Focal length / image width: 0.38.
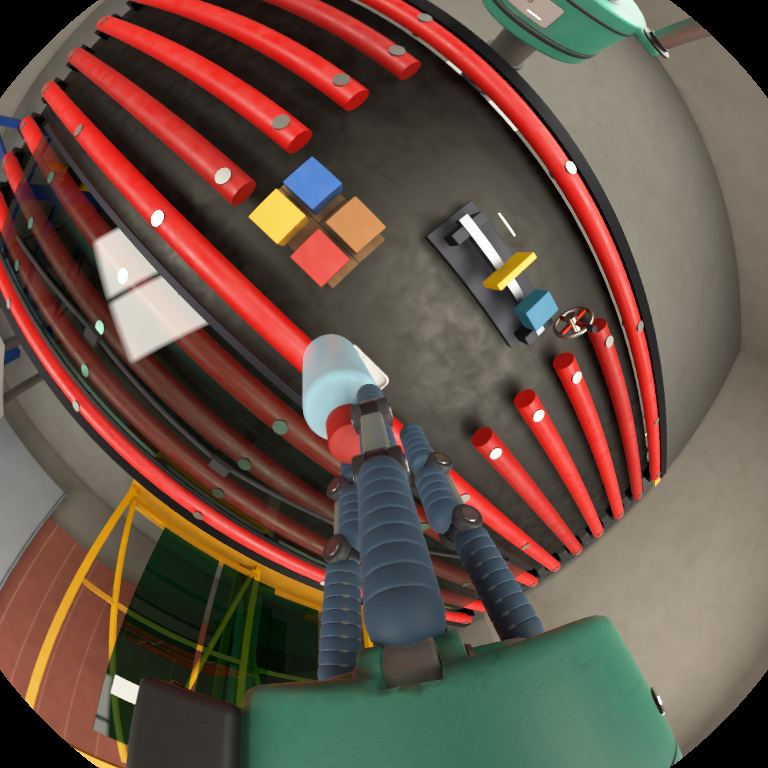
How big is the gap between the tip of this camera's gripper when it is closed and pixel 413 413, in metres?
0.576

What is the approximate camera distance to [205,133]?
400 millimetres

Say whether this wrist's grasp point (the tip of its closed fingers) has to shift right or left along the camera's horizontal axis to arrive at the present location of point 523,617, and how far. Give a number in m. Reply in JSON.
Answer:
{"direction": "right", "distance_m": 0.050}

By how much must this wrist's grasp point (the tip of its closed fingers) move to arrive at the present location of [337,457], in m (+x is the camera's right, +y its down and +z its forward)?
(-0.024, 0.009, -0.017)

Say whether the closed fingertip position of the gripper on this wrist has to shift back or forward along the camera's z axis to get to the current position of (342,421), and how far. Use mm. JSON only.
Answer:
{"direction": "back", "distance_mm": 19}

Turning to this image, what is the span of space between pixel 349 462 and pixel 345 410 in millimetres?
30

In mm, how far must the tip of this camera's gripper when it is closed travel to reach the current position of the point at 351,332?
497

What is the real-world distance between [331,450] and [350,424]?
1.9cm

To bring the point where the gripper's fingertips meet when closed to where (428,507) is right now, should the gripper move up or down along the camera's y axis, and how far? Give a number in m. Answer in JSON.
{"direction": "down", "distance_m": 0.025}

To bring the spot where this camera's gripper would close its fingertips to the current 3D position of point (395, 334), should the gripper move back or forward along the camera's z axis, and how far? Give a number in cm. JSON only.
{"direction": "forward", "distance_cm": 48.3}

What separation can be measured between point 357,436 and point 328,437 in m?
0.016

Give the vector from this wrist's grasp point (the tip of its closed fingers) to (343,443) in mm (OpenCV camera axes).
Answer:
(-20, 0, -19)

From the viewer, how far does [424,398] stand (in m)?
0.729

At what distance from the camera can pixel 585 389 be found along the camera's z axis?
0.685 m

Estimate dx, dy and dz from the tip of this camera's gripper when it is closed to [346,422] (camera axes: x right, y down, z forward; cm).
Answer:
(-1.7, -1.1, -2.1)

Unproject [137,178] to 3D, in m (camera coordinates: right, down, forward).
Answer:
(-0.545, -0.454, 0.351)

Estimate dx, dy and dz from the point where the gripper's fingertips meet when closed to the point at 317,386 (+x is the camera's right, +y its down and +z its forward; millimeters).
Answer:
(-40, -30, 8)

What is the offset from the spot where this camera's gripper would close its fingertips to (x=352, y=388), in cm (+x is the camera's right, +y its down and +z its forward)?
(-1.7, -2.9, 0.7)

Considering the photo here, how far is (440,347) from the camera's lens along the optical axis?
682 millimetres

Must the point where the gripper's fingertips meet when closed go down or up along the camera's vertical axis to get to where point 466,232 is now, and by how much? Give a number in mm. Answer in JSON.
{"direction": "up", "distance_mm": 330}
